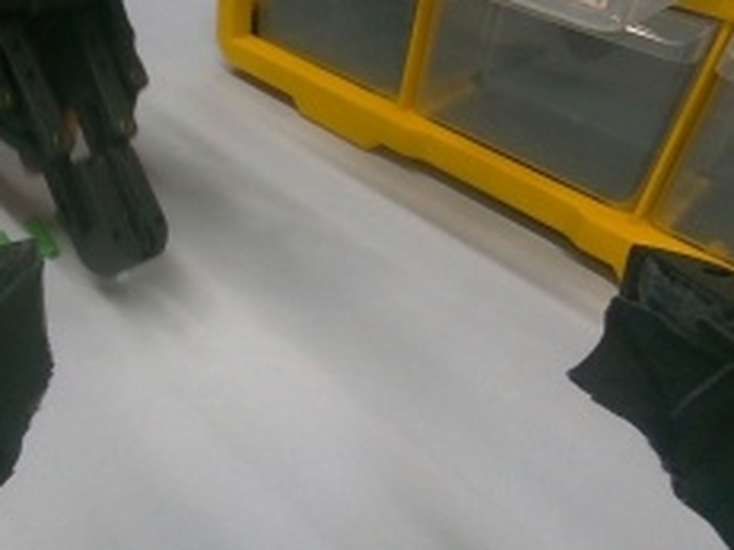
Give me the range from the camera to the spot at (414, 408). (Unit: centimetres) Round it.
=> 23 centimetres
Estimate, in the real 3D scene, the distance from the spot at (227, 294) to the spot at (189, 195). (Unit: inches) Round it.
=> 3 inches
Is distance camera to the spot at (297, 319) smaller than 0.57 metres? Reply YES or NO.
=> YES
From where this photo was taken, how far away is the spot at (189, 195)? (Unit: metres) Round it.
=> 0.31 metres
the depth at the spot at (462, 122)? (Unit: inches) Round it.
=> 13 inches
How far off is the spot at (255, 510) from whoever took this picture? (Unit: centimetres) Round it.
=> 20 centimetres
